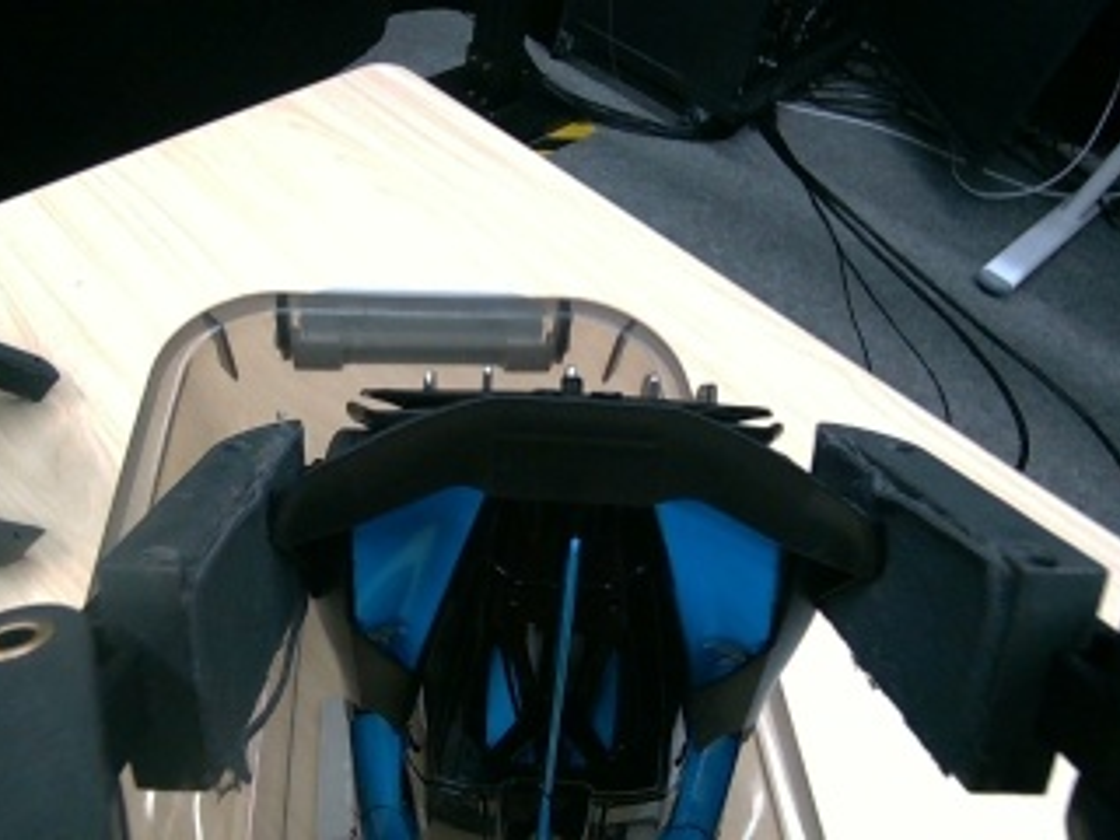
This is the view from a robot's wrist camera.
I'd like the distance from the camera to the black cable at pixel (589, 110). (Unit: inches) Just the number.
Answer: 66.5
